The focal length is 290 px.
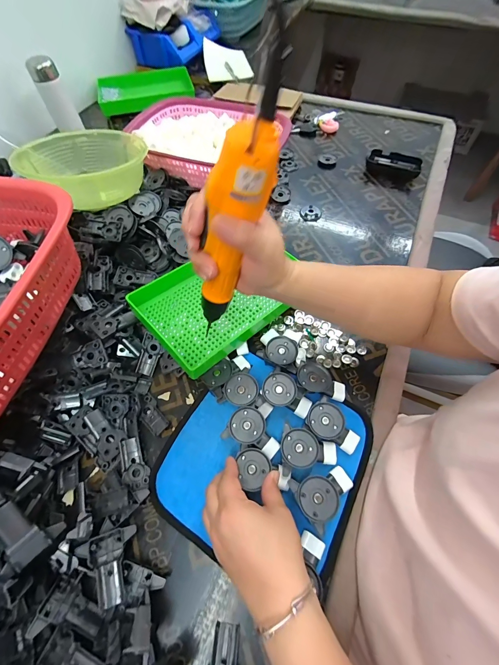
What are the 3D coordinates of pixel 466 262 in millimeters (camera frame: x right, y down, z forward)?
(566, -183, 767)

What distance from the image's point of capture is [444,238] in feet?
2.524

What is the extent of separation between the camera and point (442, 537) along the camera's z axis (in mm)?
213

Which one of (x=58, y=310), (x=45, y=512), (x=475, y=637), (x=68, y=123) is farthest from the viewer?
(x=68, y=123)

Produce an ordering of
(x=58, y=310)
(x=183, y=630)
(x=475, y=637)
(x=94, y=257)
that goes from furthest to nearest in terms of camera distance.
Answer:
(x=94, y=257), (x=58, y=310), (x=183, y=630), (x=475, y=637)

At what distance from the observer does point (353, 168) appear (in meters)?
0.645

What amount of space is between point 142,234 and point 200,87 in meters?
0.677

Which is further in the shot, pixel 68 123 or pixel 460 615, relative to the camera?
pixel 68 123

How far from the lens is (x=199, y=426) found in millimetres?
372

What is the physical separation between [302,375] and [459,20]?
156.0cm

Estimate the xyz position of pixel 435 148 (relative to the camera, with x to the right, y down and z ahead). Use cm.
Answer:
(41.7, -41.2, 66.0)

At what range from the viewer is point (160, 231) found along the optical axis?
0.478 m

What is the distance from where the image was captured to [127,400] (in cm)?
37.5

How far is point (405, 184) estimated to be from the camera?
23.93 inches

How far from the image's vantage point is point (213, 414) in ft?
1.248

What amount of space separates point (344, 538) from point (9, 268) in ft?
1.606

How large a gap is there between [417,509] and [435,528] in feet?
0.085

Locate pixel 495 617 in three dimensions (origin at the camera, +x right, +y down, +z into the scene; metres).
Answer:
(0.141, 0.163, 0.168)

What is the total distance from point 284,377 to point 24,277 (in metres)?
0.319

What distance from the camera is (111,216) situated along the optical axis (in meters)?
0.461

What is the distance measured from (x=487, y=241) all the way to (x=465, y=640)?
173.6 centimetres

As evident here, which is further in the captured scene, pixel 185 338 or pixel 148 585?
pixel 185 338

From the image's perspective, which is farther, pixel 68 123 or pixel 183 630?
pixel 68 123
